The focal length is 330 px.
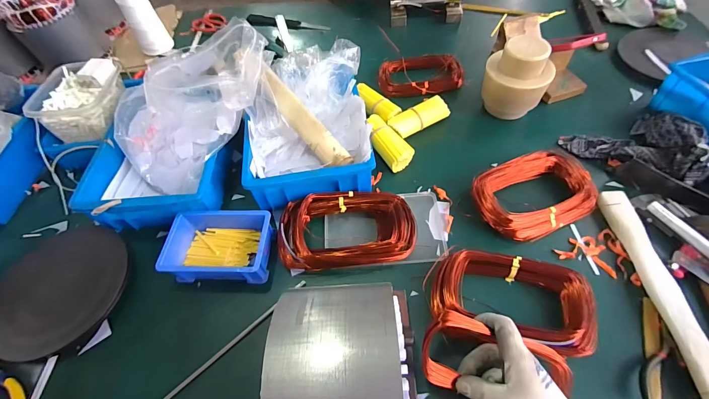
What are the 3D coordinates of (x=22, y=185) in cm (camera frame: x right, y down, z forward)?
(-59.2, -2.6, 58.4)

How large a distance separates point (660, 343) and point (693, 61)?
0.483m

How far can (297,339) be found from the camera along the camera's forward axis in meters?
0.254

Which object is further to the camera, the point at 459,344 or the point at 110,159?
the point at 110,159

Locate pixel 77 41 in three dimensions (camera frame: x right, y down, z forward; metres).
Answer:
(-0.666, -0.380, 0.787)

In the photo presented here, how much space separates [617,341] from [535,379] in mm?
171

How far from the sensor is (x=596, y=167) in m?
0.562

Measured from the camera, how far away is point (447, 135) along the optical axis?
0.631m

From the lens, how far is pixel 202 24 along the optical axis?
0.923 m

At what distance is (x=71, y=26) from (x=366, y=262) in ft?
2.921

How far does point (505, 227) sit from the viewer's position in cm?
48.6

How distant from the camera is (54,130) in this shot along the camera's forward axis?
574 mm

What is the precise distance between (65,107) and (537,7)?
1.289 m

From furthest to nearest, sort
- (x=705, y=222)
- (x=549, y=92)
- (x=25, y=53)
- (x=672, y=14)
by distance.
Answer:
(x=25, y=53), (x=672, y=14), (x=549, y=92), (x=705, y=222)

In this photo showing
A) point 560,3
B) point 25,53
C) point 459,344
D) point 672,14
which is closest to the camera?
point 459,344

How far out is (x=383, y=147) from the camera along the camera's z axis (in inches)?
22.29

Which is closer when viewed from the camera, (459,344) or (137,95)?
(459,344)

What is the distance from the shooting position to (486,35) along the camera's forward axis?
0.796 metres

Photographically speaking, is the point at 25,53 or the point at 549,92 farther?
the point at 25,53

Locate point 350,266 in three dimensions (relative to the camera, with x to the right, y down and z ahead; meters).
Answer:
(-0.006, 0.100, 0.490)

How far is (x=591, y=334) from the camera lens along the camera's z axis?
39.3 cm

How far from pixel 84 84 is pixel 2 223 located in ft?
0.924

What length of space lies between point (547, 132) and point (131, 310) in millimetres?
764
